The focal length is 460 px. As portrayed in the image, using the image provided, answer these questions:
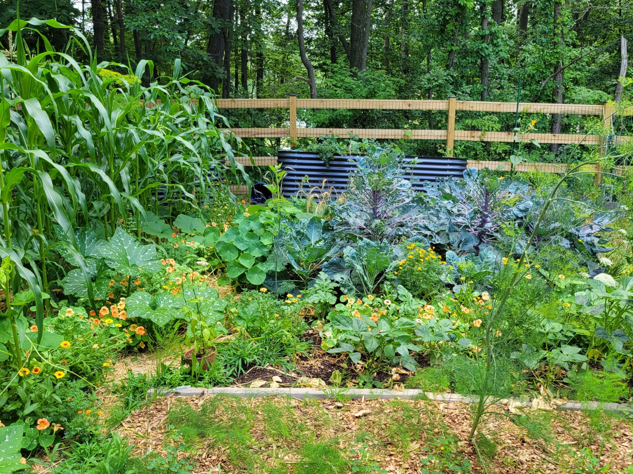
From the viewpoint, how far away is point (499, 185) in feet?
11.3

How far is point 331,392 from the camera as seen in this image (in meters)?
1.97

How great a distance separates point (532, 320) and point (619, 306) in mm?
527

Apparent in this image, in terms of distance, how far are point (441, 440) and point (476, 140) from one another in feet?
22.0

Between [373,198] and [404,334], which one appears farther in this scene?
[373,198]

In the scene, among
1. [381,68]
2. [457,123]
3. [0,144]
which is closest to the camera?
[0,144]

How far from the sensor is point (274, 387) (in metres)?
2.04

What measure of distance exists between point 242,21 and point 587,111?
8.37 m

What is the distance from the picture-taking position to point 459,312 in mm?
2388

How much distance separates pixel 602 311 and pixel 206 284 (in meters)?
2.13

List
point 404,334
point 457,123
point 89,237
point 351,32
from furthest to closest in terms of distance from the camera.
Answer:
point 351,32, point 457,123, point 89,237, point 404,334

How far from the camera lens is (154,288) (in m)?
2.71

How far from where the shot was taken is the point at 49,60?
11.3ft

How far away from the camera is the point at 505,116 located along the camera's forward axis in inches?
376

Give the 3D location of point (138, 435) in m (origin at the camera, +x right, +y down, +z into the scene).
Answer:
(-0.65, 0.73, 1.74)

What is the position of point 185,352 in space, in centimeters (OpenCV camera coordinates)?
(-59, 52, 213)

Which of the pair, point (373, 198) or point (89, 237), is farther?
point (373, 198)

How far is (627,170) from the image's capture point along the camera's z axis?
218 cm

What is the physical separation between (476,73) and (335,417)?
10.7 metres

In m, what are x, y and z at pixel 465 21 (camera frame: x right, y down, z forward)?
(3.38, -4.89, 10.35)

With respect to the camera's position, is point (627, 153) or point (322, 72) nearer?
point (627, 153)

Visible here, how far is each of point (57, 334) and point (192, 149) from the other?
4.83 ft

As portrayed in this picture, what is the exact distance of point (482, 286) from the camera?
287 centimetres
